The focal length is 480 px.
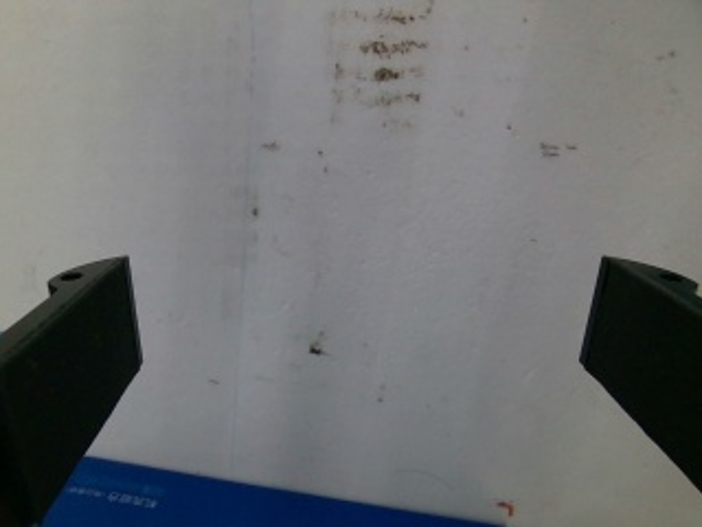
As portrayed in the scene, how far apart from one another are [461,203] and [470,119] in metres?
0.037

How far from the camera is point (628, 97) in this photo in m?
0.214

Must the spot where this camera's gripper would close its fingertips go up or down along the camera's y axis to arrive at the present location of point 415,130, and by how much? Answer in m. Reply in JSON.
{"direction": "up", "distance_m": 0.067}

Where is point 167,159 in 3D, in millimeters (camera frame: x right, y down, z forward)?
(-88, -50, 222)

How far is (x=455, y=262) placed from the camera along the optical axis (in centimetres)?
23.1

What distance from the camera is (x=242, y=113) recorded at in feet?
0.710

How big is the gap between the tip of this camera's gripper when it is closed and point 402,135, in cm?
12.5

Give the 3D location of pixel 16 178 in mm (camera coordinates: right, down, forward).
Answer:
(-166, -42, 225)

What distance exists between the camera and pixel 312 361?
24.4 cm

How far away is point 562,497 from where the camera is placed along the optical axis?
259 millimetres

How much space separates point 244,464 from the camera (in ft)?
0.848

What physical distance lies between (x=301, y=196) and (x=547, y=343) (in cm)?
14.0

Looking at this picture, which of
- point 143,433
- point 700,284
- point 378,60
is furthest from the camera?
point 143,433

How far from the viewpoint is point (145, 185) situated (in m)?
0.224

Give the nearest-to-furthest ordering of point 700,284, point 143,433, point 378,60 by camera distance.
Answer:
point 378,60 < point 700,284 < point 143,433

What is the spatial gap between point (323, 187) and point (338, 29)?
6.9 centimetres

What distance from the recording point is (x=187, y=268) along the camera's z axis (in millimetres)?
234

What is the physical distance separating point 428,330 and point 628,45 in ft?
0.497

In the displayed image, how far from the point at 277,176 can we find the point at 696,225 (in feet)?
0.632

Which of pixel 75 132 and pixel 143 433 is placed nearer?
pixel 75 132

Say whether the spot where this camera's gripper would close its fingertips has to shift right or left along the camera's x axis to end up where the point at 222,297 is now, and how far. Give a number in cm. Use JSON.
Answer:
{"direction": "left", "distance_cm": 6.7}

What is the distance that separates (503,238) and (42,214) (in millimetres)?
226

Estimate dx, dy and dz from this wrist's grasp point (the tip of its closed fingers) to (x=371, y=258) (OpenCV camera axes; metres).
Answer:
(0.008, -0.010, 0.117)

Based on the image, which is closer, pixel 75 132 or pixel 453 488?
pixel 75 132

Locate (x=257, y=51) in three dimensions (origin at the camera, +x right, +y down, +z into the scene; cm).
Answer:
(-4.2, -9.5, 21.0)

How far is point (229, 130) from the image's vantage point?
0.716 ft

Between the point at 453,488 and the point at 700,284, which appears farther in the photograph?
the point at 453,488
